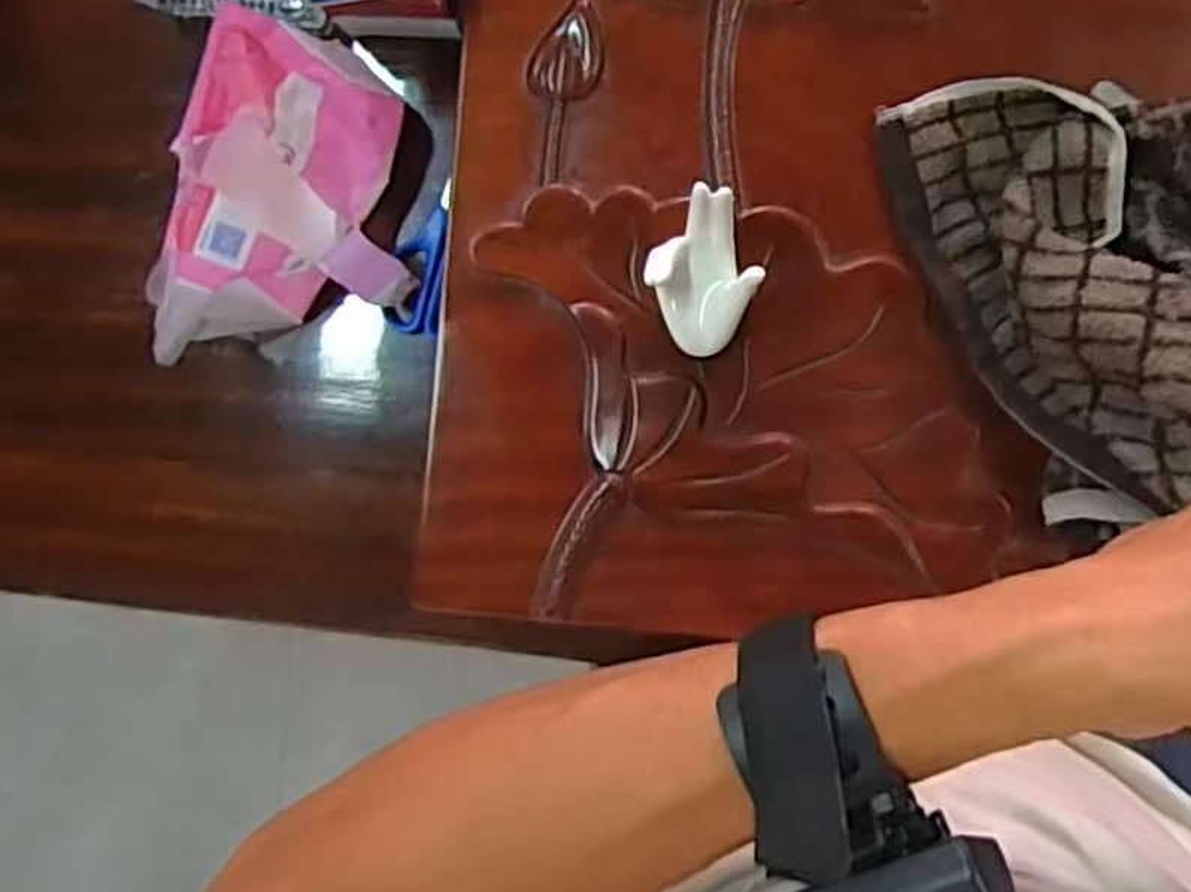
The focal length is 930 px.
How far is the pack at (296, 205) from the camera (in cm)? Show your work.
Endpoints: (238, 3), (240, 340)
True size ≈ 18.3 cm
Size in pixels = √((240 - 238)² + (340 - 3)²) = 337 px
Distance from the camera = focal length × true size / size in pixels = 930 × 18.3 / 337 = 50.5 cm
